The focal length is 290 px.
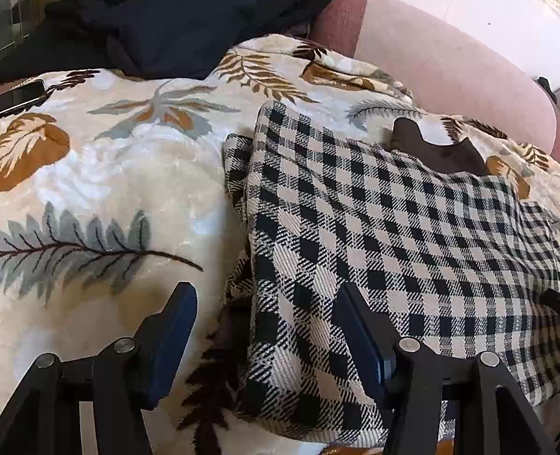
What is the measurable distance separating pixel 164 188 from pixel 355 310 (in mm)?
153

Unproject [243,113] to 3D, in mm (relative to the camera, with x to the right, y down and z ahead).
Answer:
(-41, -128, 306)

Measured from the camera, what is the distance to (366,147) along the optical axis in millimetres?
272

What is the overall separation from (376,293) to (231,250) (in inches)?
3.85

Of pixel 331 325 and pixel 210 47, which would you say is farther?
pixel 210 47

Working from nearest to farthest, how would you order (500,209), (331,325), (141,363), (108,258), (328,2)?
1. (141,363)
2. (331,325)
3. (108,258)
4. (500,209)
5. (328,2)

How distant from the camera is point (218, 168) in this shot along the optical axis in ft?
0.744

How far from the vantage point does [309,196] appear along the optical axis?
19.1 centimetres

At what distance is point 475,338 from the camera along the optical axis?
157mm

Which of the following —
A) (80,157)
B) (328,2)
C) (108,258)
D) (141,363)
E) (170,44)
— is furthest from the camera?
(328,2)

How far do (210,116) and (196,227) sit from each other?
145 millimetres

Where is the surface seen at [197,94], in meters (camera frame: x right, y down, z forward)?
(-0.094, -0.152, 0.297)

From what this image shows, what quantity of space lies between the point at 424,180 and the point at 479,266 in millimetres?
102

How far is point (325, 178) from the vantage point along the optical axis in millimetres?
227

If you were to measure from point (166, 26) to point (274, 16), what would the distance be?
234mm

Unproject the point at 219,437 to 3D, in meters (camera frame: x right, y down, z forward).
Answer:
(-0.029, 0.108, 0.117)

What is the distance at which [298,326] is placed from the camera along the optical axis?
0.122 metres

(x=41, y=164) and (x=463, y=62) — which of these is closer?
(x=41, y=164)

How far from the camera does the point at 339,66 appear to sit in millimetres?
467

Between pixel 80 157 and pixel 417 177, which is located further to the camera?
pixel 417 177

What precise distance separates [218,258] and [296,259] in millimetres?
61

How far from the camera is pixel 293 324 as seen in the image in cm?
12.1

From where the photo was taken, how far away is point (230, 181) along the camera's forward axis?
0.216 m
